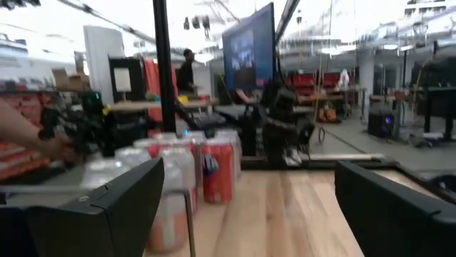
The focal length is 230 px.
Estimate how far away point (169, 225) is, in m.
0.329
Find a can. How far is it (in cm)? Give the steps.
Pixel: (219, 179)
Edges: (217, 138), (219, 202)
Span in the image = √((219 - 217)² + (202 - 138)²) = 64 px
Actual span ≈ 13.2 cm
Depth = focal length · actual span / span in the image = 230 · 13.2 / 64 = 47.4 cm
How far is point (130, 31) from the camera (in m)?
4.520
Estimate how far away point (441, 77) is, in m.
3.723
